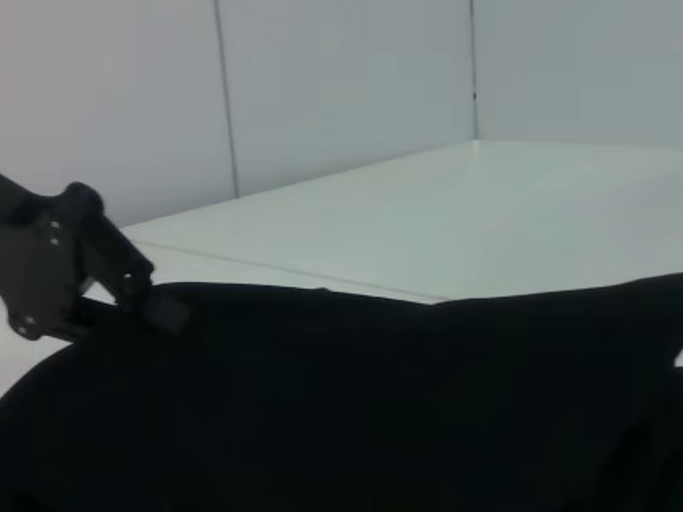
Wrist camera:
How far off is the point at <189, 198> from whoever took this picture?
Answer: The point at <189, 198> sits about 110.4 centimetres away.
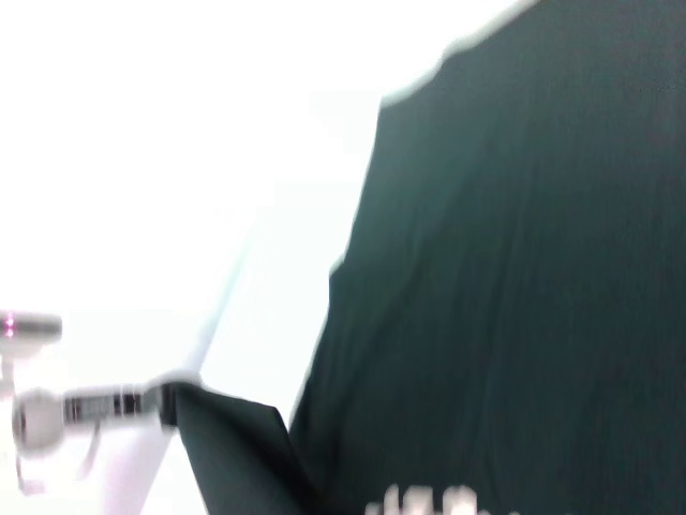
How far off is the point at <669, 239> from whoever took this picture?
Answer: The point at <669, 239> sits about 38.2 centimetres away.
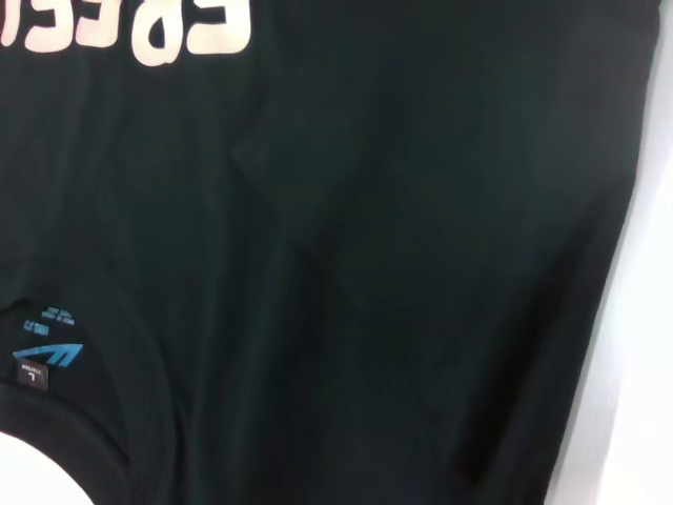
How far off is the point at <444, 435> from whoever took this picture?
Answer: The point at <444, 435> sits about 21.3 centimetres away.
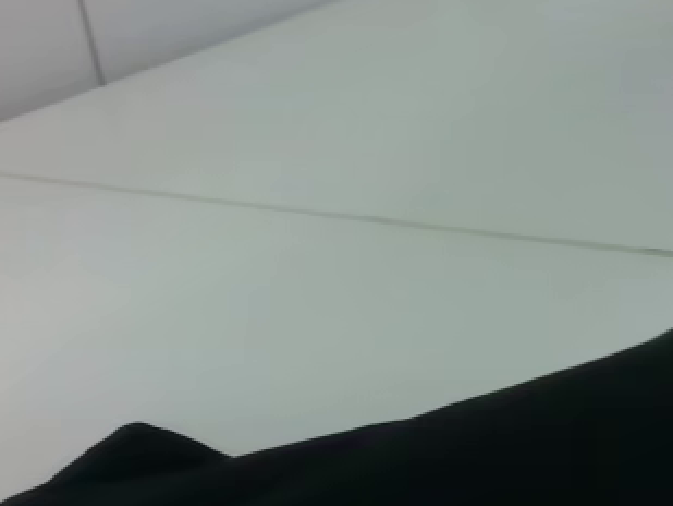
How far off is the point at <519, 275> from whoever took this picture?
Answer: The point at <519, 275> sits about 53.1 centimetres away.
